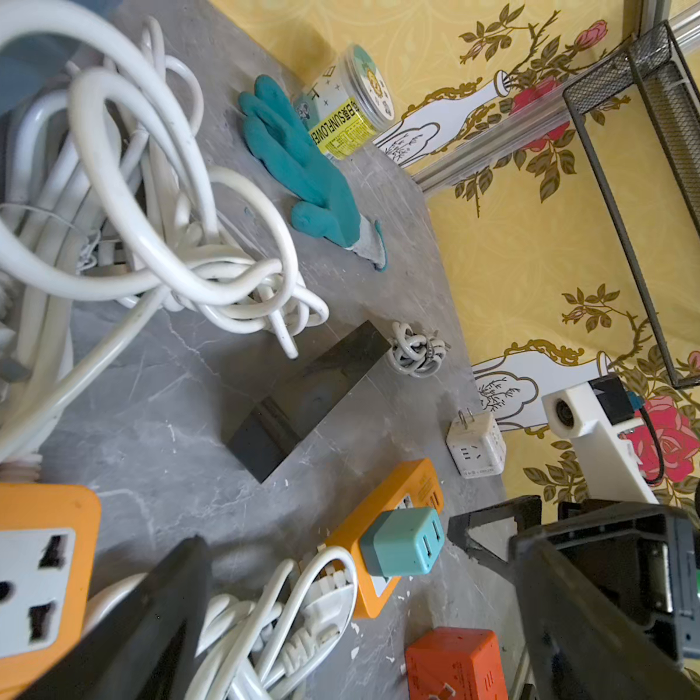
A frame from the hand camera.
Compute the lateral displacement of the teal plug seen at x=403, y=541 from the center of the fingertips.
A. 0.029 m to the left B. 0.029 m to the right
B. 0.029 m to the right
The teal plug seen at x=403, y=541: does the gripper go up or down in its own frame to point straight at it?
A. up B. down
B. down
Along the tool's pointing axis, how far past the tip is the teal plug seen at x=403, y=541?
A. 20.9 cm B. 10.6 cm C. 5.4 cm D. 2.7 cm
B. 10.6 cm
